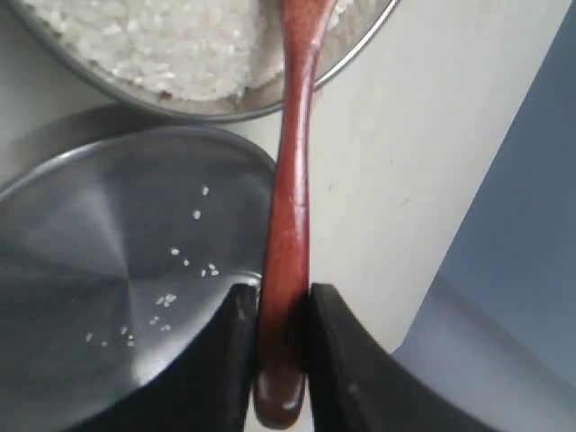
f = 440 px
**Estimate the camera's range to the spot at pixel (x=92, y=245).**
213 millimeters

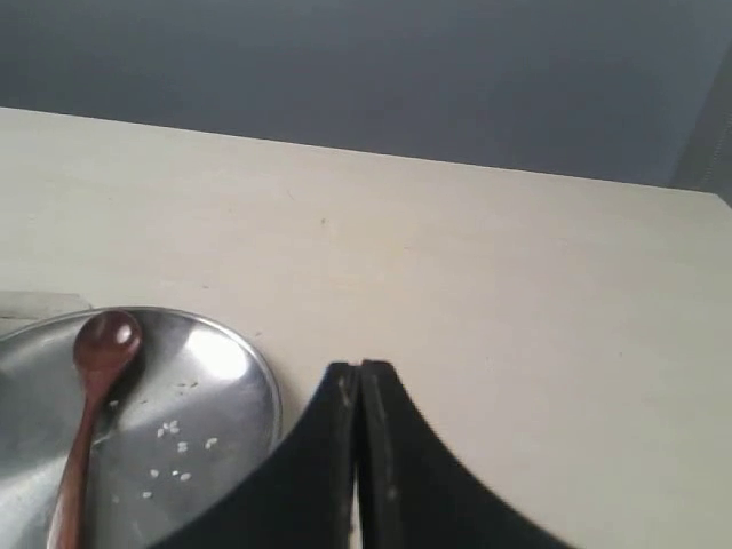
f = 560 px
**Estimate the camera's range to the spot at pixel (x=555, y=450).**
334 millimeters

